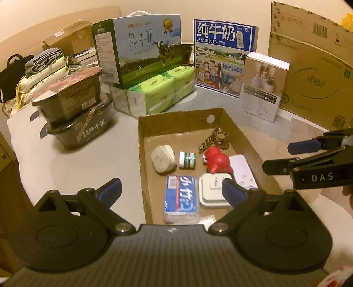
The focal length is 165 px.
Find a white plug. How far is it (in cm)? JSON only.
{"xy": [163, 159], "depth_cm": 31.0}
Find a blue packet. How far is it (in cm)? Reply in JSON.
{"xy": [181, 199], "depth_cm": 24.2}
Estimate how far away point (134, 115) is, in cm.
48.2
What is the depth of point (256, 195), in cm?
8.4
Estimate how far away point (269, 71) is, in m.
0.372
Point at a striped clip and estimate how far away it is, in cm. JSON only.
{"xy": [215, 139], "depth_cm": 39.1}
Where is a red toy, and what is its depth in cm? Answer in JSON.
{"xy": [217, 160], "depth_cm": 29.8}
